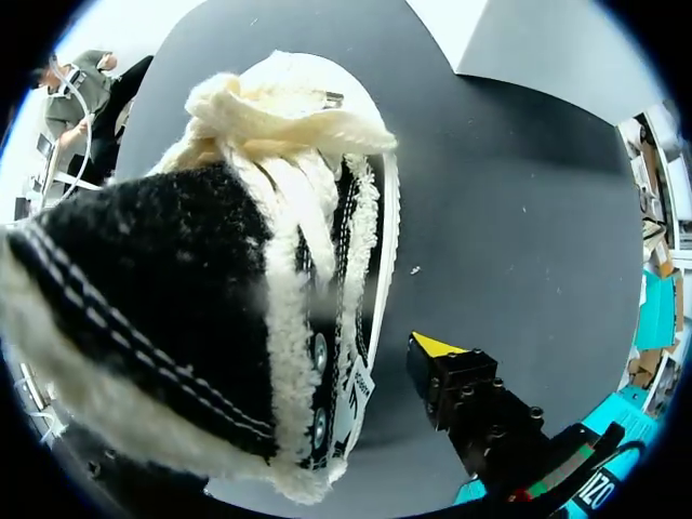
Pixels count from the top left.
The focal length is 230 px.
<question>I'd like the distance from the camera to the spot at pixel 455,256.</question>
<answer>12.1 cm</answer>
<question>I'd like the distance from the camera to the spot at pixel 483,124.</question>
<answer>11.6 cm</answer>
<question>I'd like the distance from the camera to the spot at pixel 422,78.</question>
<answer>11.9 cm</answer>
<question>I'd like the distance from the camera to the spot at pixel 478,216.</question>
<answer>11.9 cm</answer>
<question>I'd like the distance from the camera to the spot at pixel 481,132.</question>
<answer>11.7 cm</answer>
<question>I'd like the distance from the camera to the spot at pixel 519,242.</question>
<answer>11.7 cm</answer>
